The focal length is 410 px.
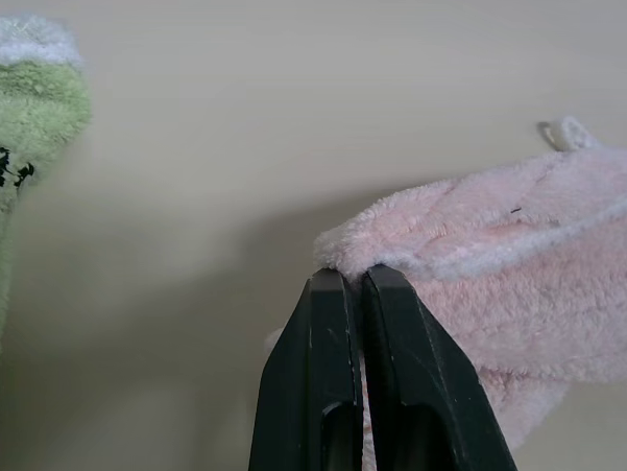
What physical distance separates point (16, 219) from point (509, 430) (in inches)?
6.09

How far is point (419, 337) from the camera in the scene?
68mm

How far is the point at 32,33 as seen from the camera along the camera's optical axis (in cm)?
12.3

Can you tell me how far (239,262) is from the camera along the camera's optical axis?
13.4 centimetres

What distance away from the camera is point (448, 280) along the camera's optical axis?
106 mm

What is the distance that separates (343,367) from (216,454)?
0.057 m

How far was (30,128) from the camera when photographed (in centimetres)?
12.0

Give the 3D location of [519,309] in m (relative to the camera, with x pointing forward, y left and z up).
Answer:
(0.113, -0.057, -0.020)

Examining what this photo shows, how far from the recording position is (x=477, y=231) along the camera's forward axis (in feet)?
0.368

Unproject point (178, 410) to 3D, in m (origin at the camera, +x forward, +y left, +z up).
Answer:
(0.103, 0.034, -0.045)

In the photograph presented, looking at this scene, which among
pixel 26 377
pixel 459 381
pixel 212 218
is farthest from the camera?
pixel 212 218

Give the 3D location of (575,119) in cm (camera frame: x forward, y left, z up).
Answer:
(25.0, -16.0, 7.1)

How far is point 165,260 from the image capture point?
13.0 cm

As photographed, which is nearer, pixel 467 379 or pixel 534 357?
pixel 467 379

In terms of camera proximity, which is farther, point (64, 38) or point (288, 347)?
point (64, 38)

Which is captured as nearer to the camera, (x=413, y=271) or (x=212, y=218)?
(x=413, y=271)

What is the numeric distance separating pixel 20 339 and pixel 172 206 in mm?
60

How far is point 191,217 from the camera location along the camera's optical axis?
0.141m

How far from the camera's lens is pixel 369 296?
7.8cm

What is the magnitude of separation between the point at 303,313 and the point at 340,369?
0.014 m

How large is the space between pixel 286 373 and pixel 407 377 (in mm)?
19

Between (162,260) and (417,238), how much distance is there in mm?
78

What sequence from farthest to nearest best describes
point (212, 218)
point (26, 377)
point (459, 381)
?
point (212, 218), point (26, 377), point (459, 381)
